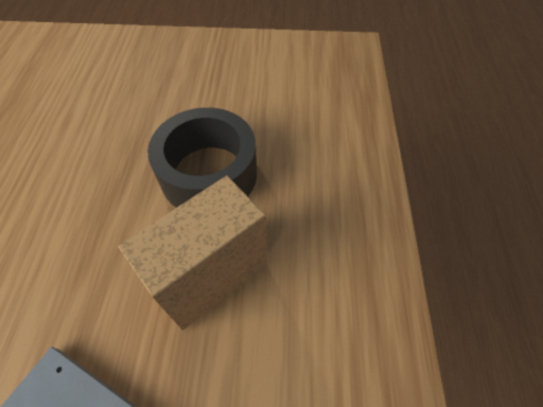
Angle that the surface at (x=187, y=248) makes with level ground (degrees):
0 deg
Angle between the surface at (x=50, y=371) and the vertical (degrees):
90 deg
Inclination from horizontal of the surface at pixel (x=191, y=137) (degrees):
90 deg
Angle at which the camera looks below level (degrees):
58 deg
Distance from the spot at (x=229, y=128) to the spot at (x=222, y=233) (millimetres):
160 mm
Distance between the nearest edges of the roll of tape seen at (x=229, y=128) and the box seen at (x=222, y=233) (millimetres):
25 mm
